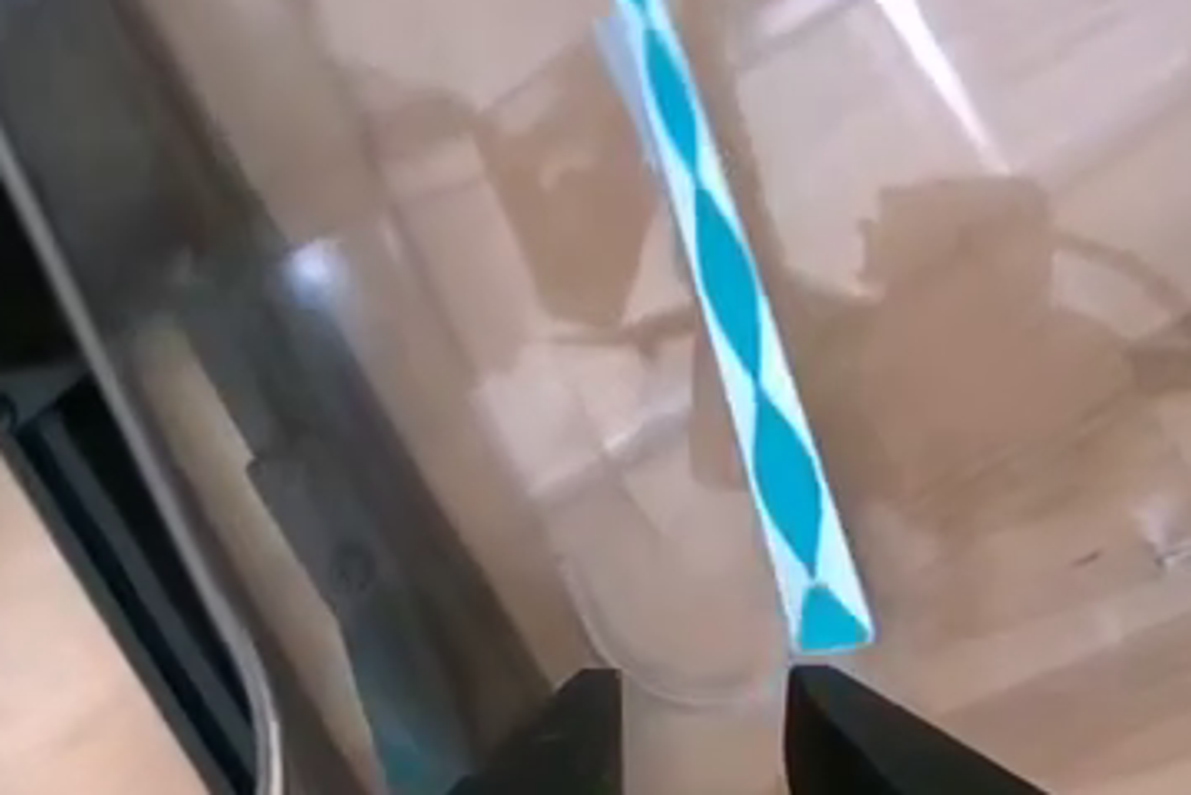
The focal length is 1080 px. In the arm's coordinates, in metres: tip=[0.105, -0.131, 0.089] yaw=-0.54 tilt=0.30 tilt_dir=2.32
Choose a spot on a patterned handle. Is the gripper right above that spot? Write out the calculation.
Patterned handle: at (800, 517)
Going straight down, the gripper lands at: (801, 505)
Error right in the picture ≈ 0.000 m
Error up in the picture ≈ -0.002 m
Picture right, in the arm's axes = (cos(yaw), sin(yaw)) = (cos(-0.54), sin(-0.54)) = (0.858, -0.514)
Picture up, in the arm's axes = (-sin(yaw), cos(yaw)) = (0.514, 0.858)
Move = error right · picture right + error up · picture up = 0.000 · (0.858, -0.514) + (-0.002) · (0.514, 0.858) = (-0.001, -0.002) m
Goal = tip + move = (0.105, -0.131) + (-0.001, -0.002) = (0.104, -0.133) m
Length of the move = √((-0.001)² + (-0.002)²) = 0.002 m
Lined up (within 0.02 m)? 0.002 < 0.02, so yes
